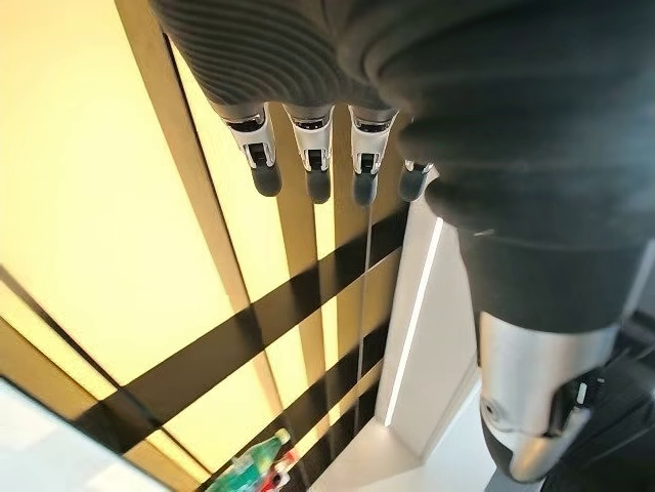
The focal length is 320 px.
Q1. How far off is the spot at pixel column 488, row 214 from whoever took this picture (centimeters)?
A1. Roughly 6.7 cm.

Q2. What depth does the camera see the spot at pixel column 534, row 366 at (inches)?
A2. Roughly 3.6 in.

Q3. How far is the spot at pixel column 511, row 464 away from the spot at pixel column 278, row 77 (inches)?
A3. Roughly 6.5 in.

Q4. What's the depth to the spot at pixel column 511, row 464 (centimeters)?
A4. Roughly 13.3 cm.

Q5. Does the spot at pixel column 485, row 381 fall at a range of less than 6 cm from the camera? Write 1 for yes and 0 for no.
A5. 0

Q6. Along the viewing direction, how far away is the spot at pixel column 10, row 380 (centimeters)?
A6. Roughly 40.7 cm.

